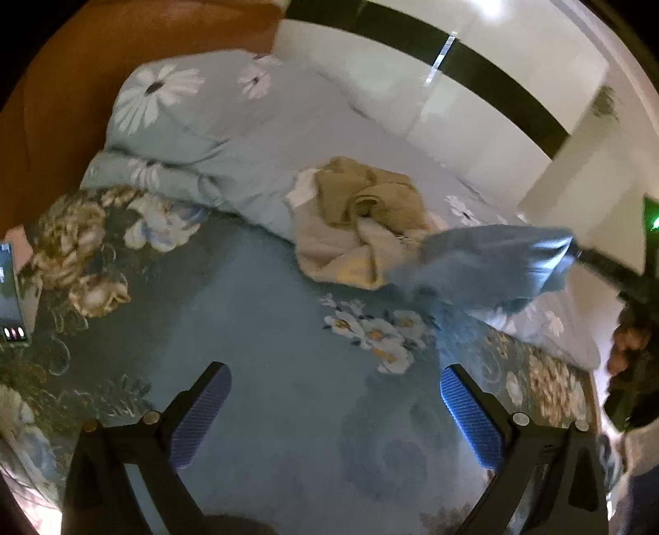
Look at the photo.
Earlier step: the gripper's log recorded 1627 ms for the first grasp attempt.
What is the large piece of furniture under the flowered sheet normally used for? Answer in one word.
Sleeping
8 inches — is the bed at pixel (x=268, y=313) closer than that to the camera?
no
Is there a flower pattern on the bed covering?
Yes, there is.
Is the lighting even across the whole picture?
No, there is a bright glare on the shiny panel at the top while other areas are darker.
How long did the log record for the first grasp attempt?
The log recorded 1627 ms for the first grasp attempt.
